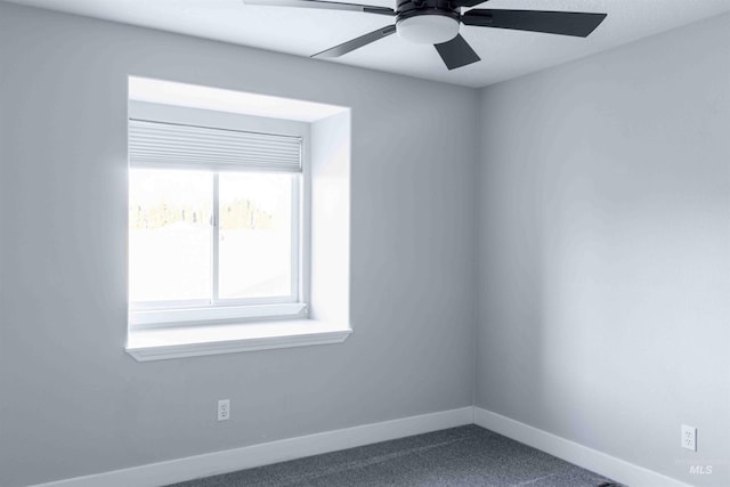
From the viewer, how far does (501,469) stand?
331cm

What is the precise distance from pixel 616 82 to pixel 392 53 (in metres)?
1.23

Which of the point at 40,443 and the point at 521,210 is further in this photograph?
the point at 521,210

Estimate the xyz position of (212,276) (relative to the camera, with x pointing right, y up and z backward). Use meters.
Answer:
(-0.98, -0.21, -3.75)

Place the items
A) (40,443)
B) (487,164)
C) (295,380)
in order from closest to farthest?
(40,443) → (295,380) → (487,164)

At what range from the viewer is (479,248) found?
411 centimetres

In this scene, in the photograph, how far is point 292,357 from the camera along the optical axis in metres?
3.41

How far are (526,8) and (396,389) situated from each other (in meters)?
2.38

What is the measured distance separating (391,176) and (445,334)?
1.14 m

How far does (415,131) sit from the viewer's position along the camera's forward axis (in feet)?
12.6

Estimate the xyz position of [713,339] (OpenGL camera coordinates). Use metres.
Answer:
(1.63, -0.45, -2.75)

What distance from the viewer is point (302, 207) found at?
402cm

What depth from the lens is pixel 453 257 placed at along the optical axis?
13.2 feet

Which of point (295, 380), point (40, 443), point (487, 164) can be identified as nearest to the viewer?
point (40, 443)

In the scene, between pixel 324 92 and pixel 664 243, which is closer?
pixel 664 243

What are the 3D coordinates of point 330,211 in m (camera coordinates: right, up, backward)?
(-0.23, 0.21, -3.82)

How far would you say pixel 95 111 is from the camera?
9.34 feet

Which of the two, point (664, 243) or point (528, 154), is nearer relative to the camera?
point (664, 243)

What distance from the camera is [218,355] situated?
3.18 m

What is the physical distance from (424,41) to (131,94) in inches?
78.2

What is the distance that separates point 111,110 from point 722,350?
3.13m

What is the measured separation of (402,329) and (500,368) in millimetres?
737

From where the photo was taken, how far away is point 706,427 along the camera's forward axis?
2.78 m
